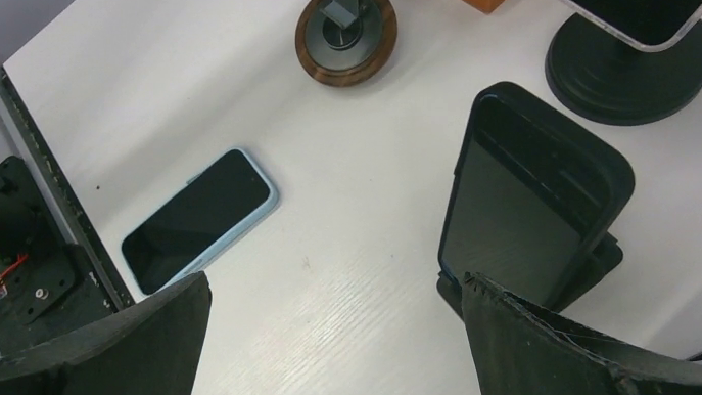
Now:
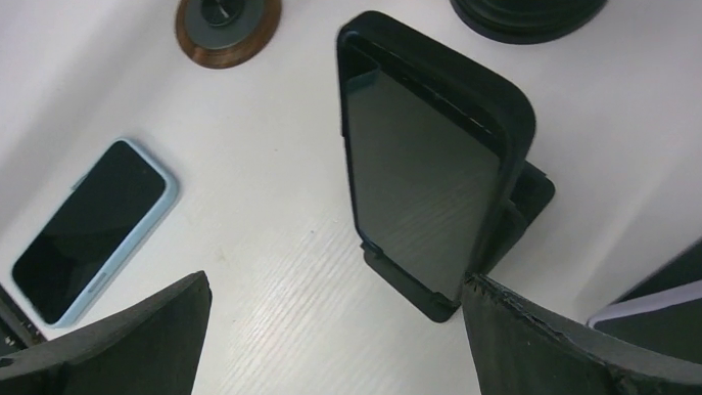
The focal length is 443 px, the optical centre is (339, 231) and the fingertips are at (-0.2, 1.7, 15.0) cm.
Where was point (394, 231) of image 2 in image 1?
[478, 264]
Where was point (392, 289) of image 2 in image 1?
[458, 317]
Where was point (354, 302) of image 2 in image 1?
[420, 324]
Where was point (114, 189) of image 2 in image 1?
[223, 190]
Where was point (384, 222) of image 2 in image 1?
[467, 256]
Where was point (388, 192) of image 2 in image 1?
[477, 231]
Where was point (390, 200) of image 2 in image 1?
[478, 237]
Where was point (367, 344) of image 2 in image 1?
[427, 363]
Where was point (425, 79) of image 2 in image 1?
[546, 139]
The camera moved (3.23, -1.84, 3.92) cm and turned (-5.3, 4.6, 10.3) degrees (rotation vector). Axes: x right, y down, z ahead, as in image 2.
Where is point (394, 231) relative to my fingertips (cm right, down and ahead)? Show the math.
In image 1: (478, 264)
Lens distortion: small
With the camera's turn undone = (478, 264) rotated by (5.3, -4.6, -10.3) degrees = (440, 201)
Parallax in x = 440 - 394 = 46 px
Pixels from centre = 440 - 339 = 101 px
Depth = (focal length × move right - pixels from centre × move ahead) / parallax = (443 × 3.23 - 101 × 3.92) / 46 = (1430.89 - 395.92) / 46 = 1034.97 / 46 = 22.5 cm
Right of the camera = (x - centre x) × depth / focal length = (394 - 339) × 22.5 / 443 = 2.8 cm
Down from the camera = (y - centre y) × depth / focal length = (231 - 231) × 22.5 / 443 = 0.0 cm
Offset = (right, down, depth) - fingertips = (2.8, 0.0, 22.5) - (-0.2, 1.7, 15.0) = (3.0, -1.7, 7.5) cm
Is that point where the fingertips would close? no
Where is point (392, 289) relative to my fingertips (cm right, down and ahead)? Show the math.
In image 1: (458, 317)
Lens distortion: small
With the camera's turn undone = (458, 317) rotated by (5.3, -4.6, -10.3) degrees = (429, 255)
Parallax in x = 429 - 392 = 37 px
Pixels from centre = 429 - 339 = 90 px
Depth = (focal length × move right - pixels from centre × move ahead) / parallax = (443 × 3.23 - 90 × 3.92) / 37 = (1430.89 - 352.8) / 37 = 1078.09 / 37 = 29.1 cm
Right of the camera = (x - centre x) × depth / focal length = (392 - 339) × 29.1 / 443 = 3.5 cm
Down from the camera = (y - centre y) × depth / focal length = (289 - 231) × 29.1 / 443 = 3.8 cm
Offset = (right, down, depth) - fingertips = (3.5, 3.8, 29.1) - (-0.2, 1.7, 15.0) = (3.7, 2.1, 14.1) cm
Is that point where the fingertips would close? no
